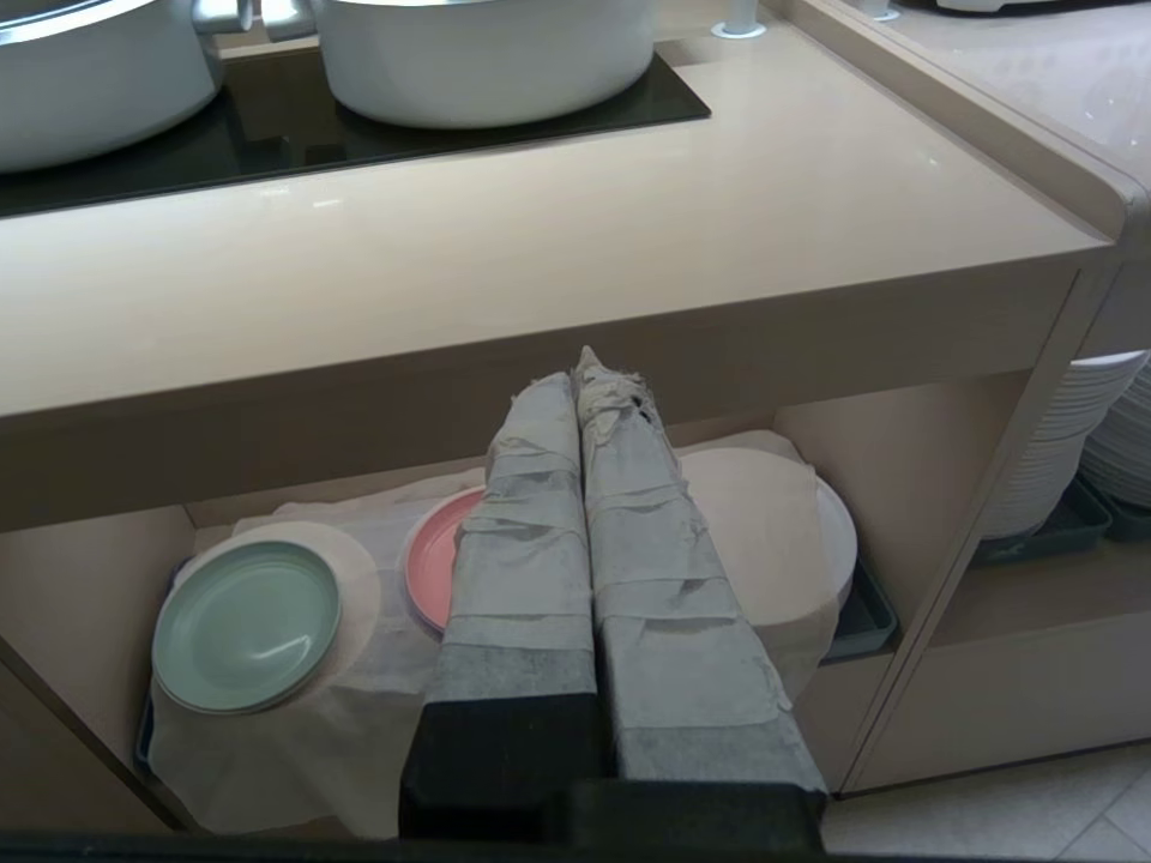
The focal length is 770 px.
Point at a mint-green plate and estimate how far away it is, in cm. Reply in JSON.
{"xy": [251, 613], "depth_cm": 80.0}
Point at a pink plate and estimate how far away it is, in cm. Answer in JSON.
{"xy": [432, 541], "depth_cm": 84.3}
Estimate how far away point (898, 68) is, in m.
0.64
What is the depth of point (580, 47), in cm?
62.4
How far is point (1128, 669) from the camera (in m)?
0.92
